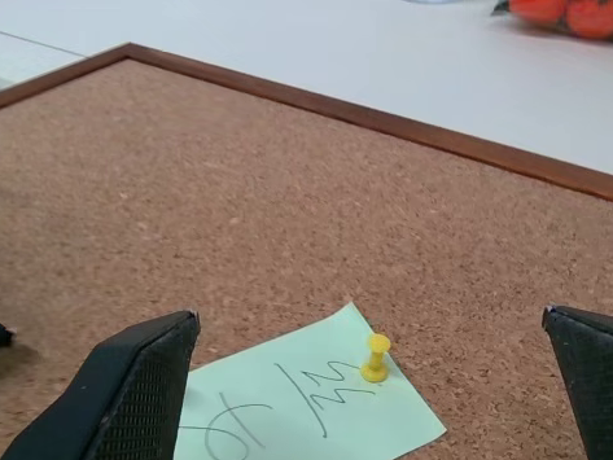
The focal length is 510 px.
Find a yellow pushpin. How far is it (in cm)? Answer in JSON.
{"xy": [375, 359], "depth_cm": 14.1}
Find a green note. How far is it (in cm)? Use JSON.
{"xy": [290, 441], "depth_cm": 13.1}
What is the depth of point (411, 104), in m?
0.301
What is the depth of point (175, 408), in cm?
8.6
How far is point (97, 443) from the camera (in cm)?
6.0
